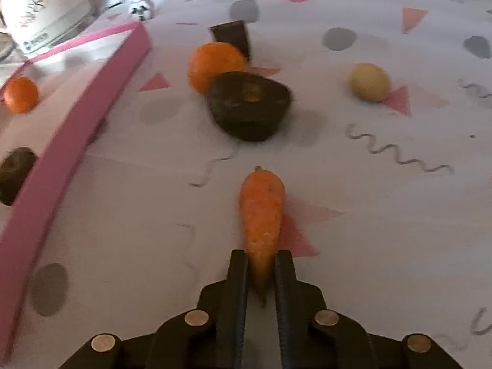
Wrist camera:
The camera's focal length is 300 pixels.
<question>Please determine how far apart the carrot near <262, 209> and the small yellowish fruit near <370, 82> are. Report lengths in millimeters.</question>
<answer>114 millimetres</answer>
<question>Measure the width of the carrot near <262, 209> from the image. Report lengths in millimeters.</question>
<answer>17 millimetres</answer>
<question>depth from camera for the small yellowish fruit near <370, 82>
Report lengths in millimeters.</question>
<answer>180 millimetres</answer>
